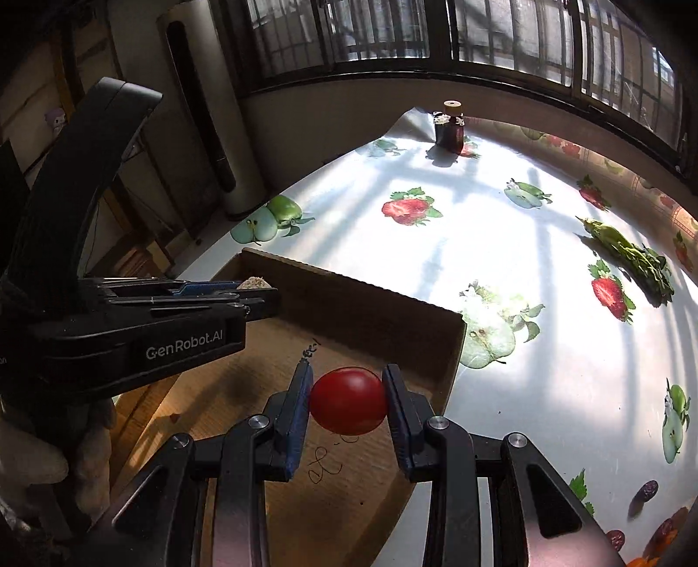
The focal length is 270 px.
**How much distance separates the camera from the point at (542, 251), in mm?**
The camera is 227mm from the point at (542, 251).

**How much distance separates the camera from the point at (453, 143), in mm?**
The camera is 399mm from the point at (453, 143).

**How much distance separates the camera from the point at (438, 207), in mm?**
The camera is 292mm from the point at (438, 207).

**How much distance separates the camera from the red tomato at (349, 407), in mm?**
The camera is 93mm from the red tomato at (349, 407).

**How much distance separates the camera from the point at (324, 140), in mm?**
The camera is 1312mm from the point at (324, 140).

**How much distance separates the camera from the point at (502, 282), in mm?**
The camera is 211mm from the point at (502, 282).

